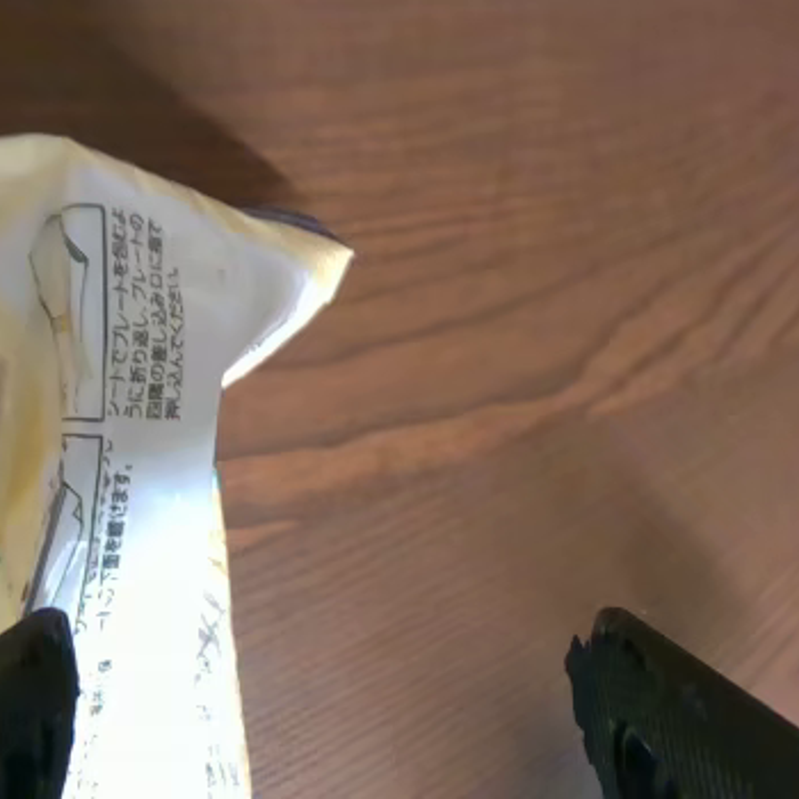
the packet left/right of gripper: Left.
gripper advance to level with the packet: 4.3 cm.
Own-frame vertical TCP shift toward the packet: Up.
